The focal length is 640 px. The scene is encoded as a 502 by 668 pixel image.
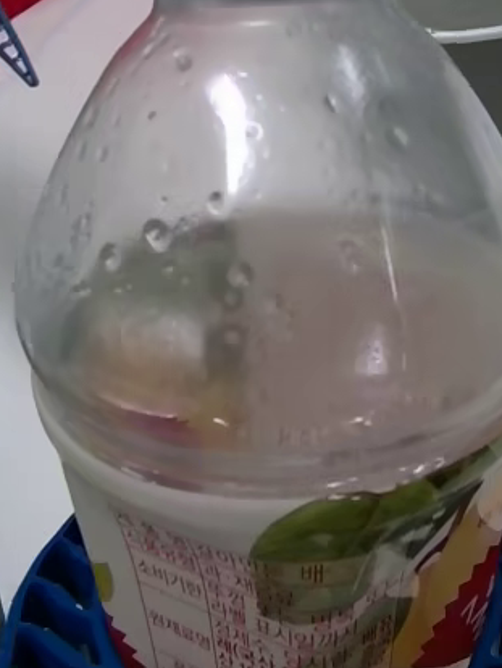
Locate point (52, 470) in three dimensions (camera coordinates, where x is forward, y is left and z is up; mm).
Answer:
(510, 153, -105)

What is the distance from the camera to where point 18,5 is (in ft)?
2.64

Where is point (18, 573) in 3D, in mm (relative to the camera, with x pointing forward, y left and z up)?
(482, 169, -174)

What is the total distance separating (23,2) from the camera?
31.71 inches

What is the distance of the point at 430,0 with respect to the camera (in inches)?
18.20

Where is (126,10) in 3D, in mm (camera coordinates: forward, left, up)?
(748, 149, 389)

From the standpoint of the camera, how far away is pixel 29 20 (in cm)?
79.3

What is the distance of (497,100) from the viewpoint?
0.32 meters

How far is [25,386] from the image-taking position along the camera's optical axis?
1.811 feet

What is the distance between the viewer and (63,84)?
0.72 metres

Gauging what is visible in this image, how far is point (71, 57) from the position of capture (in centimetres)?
73.7

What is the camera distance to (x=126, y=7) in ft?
2.46
